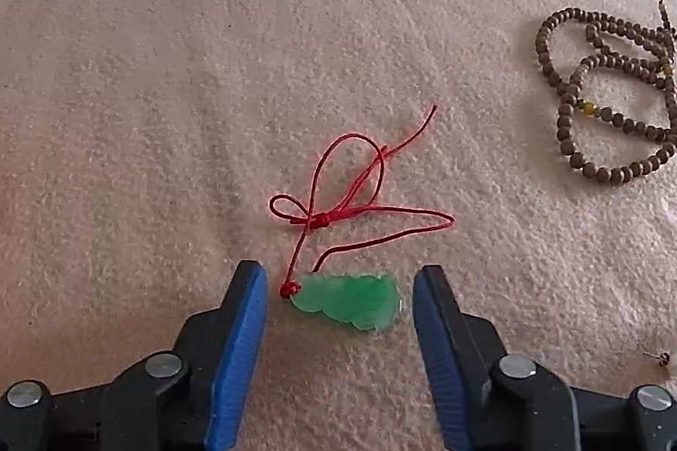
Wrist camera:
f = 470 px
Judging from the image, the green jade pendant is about 3.1 centimetres long.
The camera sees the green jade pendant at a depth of 13.1 centimetres.
